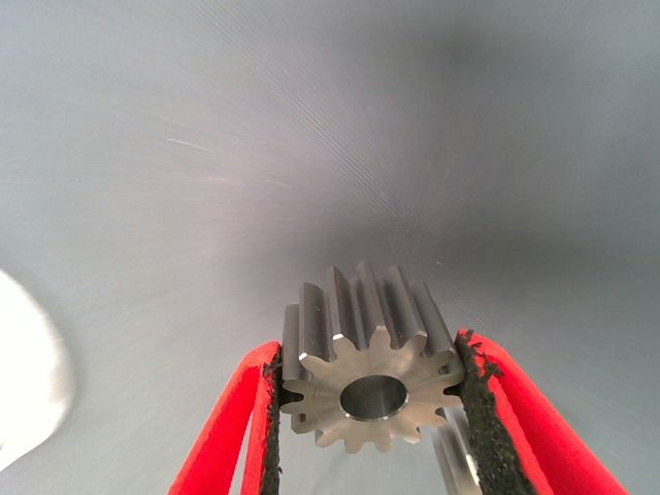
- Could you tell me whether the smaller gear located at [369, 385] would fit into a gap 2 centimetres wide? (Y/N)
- N
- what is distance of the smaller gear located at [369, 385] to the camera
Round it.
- Around 9 centimetres.
